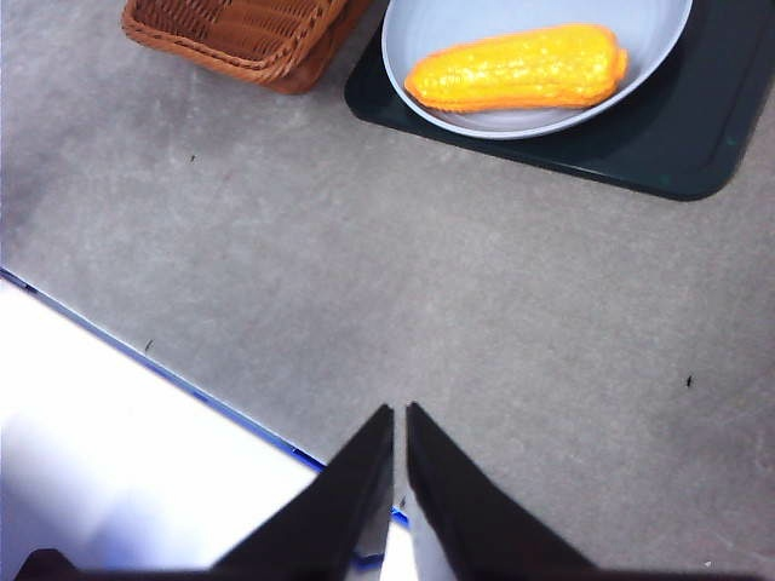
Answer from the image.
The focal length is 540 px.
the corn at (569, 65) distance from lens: 0.314 meters
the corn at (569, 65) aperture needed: 0.043 meters
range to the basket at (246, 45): 0.453 meters
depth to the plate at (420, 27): 0.398 meters
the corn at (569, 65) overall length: 0.132 meters
